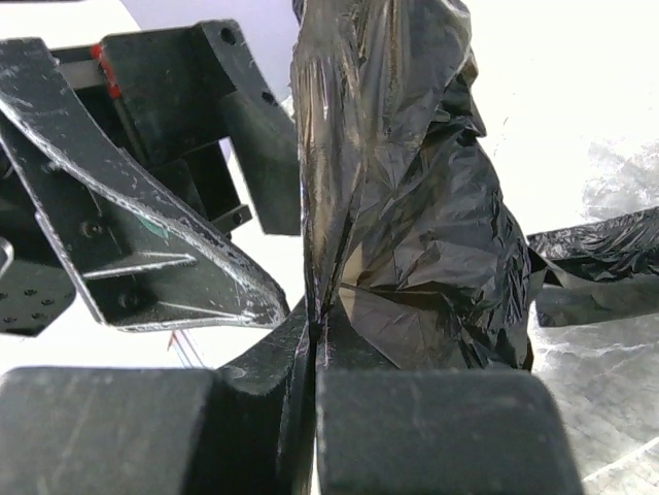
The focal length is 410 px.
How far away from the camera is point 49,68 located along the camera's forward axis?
125 mm

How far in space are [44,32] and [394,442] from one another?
0.74 meters

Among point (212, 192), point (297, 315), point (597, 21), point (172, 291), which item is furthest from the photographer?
point (597, 21)

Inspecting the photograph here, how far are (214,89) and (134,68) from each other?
0.112 ft

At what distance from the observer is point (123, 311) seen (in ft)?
0.50

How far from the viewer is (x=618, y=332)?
0.913ft

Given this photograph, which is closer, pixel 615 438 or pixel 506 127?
pixel 615 438

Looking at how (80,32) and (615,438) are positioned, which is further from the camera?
(80,32)

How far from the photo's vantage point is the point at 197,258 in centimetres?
12.8

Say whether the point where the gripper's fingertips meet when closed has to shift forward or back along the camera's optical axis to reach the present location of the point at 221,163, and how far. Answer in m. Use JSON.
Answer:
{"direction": "forward", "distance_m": 0.053}

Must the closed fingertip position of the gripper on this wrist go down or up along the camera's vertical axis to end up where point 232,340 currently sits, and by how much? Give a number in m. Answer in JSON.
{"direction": "down", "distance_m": 0.143}

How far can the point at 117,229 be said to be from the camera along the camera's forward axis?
144mm

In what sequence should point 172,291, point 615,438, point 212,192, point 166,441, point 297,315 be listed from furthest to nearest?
point 615,438 > point 212,192 > point 172,291 > point 297,315 > point 166,441

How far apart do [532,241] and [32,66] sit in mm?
328

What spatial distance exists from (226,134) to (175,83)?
0.03 metres

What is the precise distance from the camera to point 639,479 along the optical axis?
0.26m

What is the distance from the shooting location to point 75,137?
12.3 centimetres

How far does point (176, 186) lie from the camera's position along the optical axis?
174 mm

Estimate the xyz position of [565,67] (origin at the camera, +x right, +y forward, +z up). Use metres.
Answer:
(0.182, 0.319, 0.142)

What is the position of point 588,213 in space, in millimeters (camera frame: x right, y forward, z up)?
(187, 299, 23)

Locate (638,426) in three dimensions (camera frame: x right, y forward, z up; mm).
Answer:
(200, 266, -120)

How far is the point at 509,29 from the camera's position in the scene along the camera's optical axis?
0.36 meters

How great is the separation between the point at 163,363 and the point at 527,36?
884 millimetres

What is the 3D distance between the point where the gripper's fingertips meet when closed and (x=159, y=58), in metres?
0.12

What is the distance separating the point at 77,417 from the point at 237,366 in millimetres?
48

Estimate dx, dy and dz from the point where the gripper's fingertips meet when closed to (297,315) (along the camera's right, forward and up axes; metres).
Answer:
(-0.006, -0.036, -0.001)

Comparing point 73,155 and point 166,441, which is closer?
point 166,441
